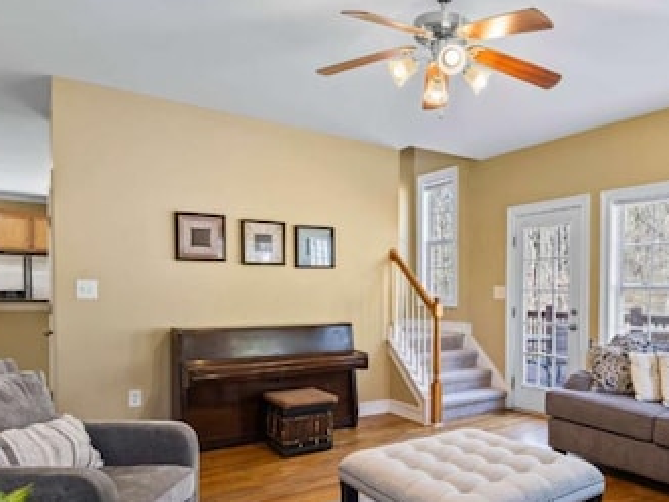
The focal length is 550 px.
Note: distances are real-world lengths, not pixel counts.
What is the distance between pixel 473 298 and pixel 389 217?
4.59 feet

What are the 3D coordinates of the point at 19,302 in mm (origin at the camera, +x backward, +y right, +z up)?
(-6086, -3086, -572)

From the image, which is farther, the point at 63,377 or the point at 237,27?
the point at 63,377

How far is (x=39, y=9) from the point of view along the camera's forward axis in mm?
3257

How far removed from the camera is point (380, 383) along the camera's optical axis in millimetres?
5234

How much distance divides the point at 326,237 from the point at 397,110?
1.31 meters

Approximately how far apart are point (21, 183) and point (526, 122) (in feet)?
20.9

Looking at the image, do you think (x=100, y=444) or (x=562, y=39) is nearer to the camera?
(x=100, y=444)

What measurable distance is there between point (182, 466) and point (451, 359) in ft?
12.2

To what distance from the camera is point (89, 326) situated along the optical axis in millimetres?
4228

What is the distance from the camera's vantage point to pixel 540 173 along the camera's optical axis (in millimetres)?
5136

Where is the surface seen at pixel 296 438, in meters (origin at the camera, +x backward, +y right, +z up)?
(-3.97, -0.25, -1.38)

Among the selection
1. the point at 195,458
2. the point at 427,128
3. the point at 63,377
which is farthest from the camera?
the point at 427,128

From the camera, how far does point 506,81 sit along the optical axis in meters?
3.75

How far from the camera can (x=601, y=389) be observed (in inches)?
135

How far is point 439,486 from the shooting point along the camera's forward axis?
6.53 ft

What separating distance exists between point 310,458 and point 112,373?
5.23 feet

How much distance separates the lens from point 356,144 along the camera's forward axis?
531cm

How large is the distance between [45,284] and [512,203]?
659 cm

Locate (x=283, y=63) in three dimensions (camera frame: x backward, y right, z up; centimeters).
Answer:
(-371, -27, 116)

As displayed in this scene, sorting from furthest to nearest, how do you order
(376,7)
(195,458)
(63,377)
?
(63,377)
(376,7)
(195,458)

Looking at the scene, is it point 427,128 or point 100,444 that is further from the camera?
point 427,128

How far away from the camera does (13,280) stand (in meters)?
8.30
